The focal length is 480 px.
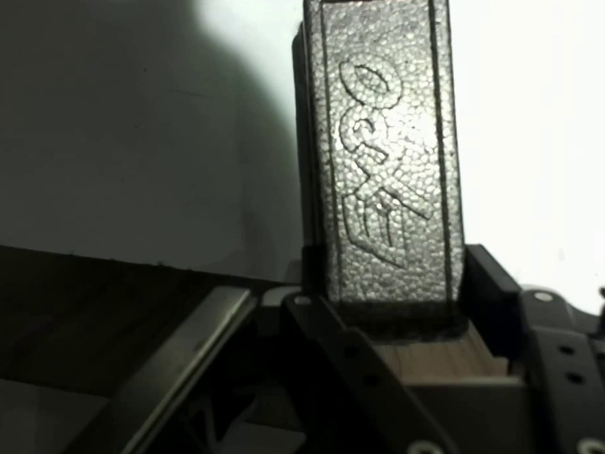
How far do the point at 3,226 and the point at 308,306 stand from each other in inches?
5.95

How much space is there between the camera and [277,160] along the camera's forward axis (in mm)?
194

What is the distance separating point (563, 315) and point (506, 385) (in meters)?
0.03

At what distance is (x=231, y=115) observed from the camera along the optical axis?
0.20 m

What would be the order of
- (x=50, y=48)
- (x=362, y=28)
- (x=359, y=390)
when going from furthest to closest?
(x=50, y=48) > (x=362, y=28) > (x=359, y=390)

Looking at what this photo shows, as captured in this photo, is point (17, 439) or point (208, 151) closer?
point (208, 151)

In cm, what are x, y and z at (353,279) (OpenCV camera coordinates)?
(1.6, 1.6, 14.4)

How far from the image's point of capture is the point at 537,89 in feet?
0.60

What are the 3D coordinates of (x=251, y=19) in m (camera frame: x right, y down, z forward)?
(-0.021, -0.086, 0.196)

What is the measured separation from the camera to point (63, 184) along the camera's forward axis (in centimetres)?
20.1

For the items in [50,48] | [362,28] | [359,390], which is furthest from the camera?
[50,48]

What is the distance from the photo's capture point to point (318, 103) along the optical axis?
0.485 feet

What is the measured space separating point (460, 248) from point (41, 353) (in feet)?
1.33

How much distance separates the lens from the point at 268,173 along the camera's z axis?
7.64 inches

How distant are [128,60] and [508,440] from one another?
0.637ft

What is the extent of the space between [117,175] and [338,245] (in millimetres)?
106

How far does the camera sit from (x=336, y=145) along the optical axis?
5.82 inches

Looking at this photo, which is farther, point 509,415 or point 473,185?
point 473,185

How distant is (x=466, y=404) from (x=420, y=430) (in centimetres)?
2.2

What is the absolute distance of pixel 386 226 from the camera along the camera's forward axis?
146mm

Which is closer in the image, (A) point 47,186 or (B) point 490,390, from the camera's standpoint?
(B) point 490,390

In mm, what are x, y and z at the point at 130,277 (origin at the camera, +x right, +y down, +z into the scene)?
(-224, 66, 628)

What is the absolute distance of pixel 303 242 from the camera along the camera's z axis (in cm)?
18.8
